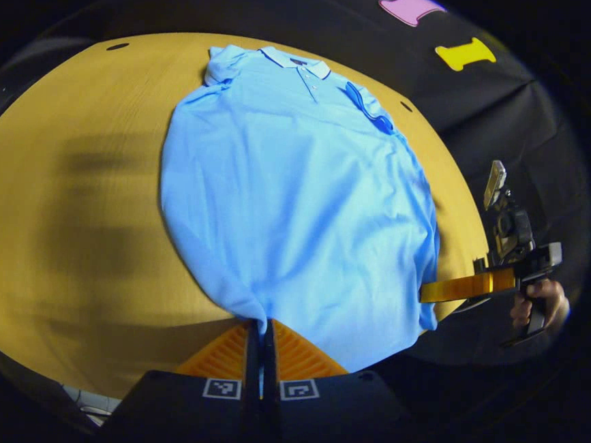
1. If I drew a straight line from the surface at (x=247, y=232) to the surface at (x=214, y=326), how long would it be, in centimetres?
About 8.4 cm.
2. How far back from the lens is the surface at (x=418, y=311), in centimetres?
The depth is 21.8 cm.
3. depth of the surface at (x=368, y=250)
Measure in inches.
Approximately 8.3 in.
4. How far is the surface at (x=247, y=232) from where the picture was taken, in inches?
Estimated at 6.5 in.
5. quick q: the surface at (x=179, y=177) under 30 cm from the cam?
yes
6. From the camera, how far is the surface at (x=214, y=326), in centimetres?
Roughly 12.7 cm.
